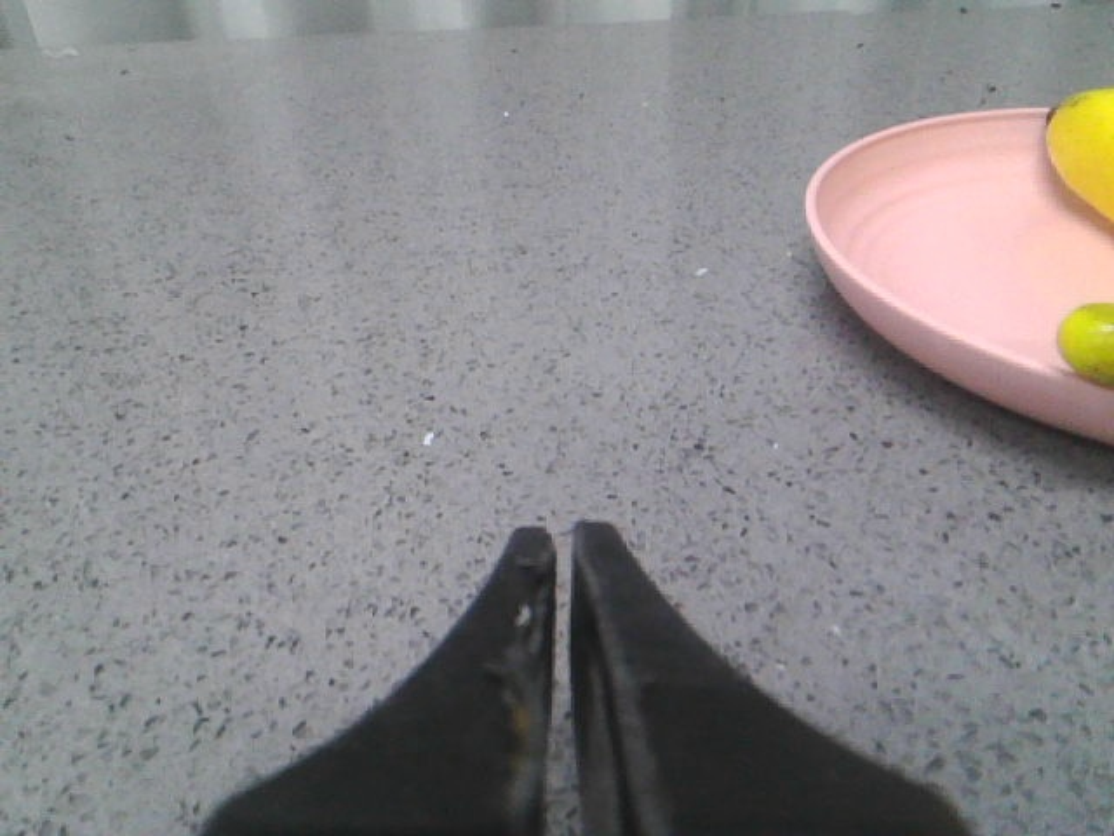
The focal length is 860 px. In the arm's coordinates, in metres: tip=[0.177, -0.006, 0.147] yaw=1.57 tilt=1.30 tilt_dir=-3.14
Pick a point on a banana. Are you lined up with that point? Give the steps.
Banana: at (1088, 147)
Spot straight below the gripper: (550, 793)
Error right in the image: about 0.178 m
Error up in the image: about 0.205 m
Image right, in the arm's axes = (cos(yaw), sin(yaw)) = (cos(1.57), sin(1.57)) = (0.001, 1.000)
Image up, in the arm's axes = (-sin(yaw), cos(yaw)) = (-1.000, 0.001)
Move = error right * image right + error up * image up = 0.178 * (0.001, 1.000) + 0.205 * (-1.000, 0.001) = (-0.205, 0.178) m
Target = tip + move = (0.177, -0.006) + (-0.205, 0.178) = (-0.028, 0.172) m
Distance to move = sqrt((-0.205)^2 + 0.178^2) = 0.271 m
Lined up (within 0.02 m)? 0.271 >= 0.02, so no
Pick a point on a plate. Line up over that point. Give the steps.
Plate: at (923, 262)
Spot straight below the gripper: (550, 793)
Error right in the image: about 0.121 m
Error up in the image: about 0.177 m
Image right, in the arm's axes = (cos(yaw), sin(yaw)) = (cos(1.57), sin(1.57)) = (0.001, 1.000)
Image up, in the arm's axes = (-sin(yaw), cos(yaw)) = (-1.000, 0.001)
Move = error right * image right + error up * image up = 0.121 * (0.001, 1.000) + 0.177 * (-1.000, 0.001) = (-0.177, 0.121) m
Target = tip + move = (0.177, -0.006) + (-0.177, 0.121) = (0.000, 0.115) m
Distance to move = sqrt((-0.177)^2 + 0.121^2) = 0.214 m
Already lined up (within 0.02 m)? 0.214 >= 0.02, so no
